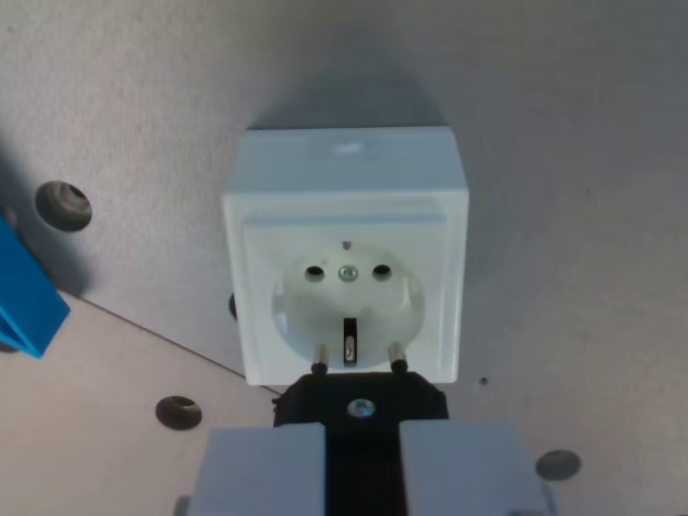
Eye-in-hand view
Please tell me whether the surface at (449,187) or the surface at (548,58) is farther from the camera.
A: the surface at (548,58)
B: the surface at (449,187)
A
Where along the depth axis is the surface at (75,335), counting from the camera?
A: 23 cm
B: 7 cm
C: 4 cm
D: 12 cm
A
What distance separates the surface at (303,53) from the camera?
A: 4 cm
B: 18 cm
C: 11 cm
D: 6 cm
B
